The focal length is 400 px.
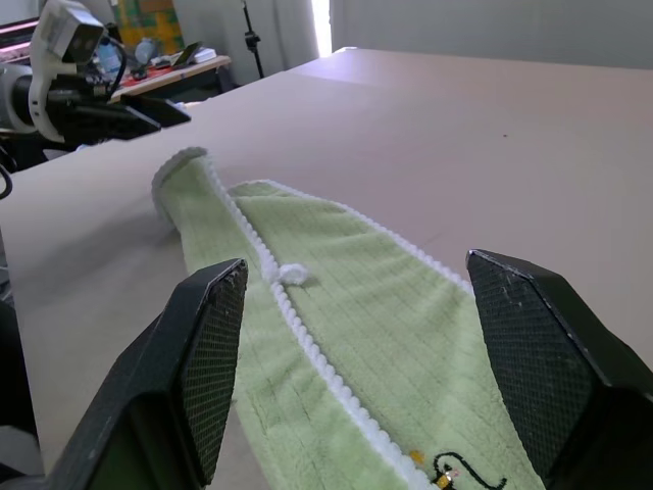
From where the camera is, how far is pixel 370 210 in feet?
1.216

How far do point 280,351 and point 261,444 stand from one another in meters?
0.059

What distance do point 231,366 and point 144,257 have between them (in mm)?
343

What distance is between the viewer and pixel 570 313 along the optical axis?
66 millimetres

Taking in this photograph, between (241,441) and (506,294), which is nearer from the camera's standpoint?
(506,294)

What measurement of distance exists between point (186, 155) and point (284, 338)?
8.45 inches

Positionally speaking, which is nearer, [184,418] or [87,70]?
[184,418]

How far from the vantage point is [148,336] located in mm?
66

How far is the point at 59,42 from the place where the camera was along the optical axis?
0.361 meters

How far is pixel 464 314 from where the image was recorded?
24.8 centimetres

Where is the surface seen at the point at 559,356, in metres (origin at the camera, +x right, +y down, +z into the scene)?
(0.038, 0.018, 0.065)

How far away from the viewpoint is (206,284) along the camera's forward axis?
0.078 m

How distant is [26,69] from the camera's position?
1.261 feet

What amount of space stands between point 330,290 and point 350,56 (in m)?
0.745

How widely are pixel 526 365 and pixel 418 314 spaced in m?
0.186

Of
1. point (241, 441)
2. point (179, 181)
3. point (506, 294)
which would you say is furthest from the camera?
point (179, 181)

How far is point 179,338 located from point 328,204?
32.2 cm

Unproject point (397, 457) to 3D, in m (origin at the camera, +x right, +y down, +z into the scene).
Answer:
(0.034, 0.096, 0.181)

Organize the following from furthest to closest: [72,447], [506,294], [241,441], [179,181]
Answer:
[179,181] → [241,441] → [506,294] → [72,447]

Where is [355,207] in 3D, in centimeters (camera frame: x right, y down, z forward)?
(3.3, -3.5, 38.2)

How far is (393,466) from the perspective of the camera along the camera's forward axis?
0.179m

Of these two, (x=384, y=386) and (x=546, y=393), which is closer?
(x=546, y=393)

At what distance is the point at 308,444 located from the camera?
0.203 meters
